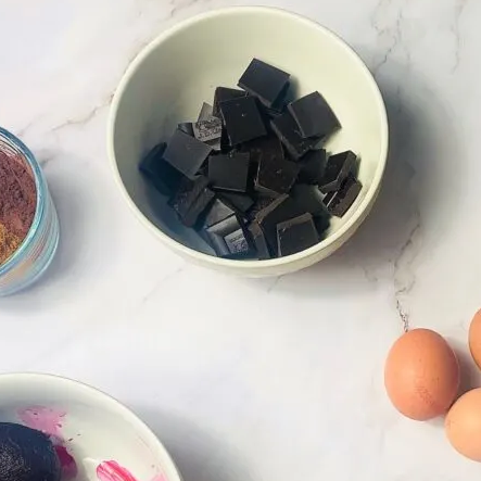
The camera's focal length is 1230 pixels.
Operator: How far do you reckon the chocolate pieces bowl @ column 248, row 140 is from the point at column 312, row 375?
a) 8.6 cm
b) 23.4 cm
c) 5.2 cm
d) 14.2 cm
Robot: d
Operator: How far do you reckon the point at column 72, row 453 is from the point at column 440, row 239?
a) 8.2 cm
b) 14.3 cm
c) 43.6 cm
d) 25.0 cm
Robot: d
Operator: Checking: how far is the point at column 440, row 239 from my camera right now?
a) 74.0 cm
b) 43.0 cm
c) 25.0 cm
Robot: a
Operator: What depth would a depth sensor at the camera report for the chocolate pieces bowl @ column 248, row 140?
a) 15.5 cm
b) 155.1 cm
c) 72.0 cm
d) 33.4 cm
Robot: c
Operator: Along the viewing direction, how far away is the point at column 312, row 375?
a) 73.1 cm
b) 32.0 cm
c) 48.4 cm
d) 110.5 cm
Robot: a
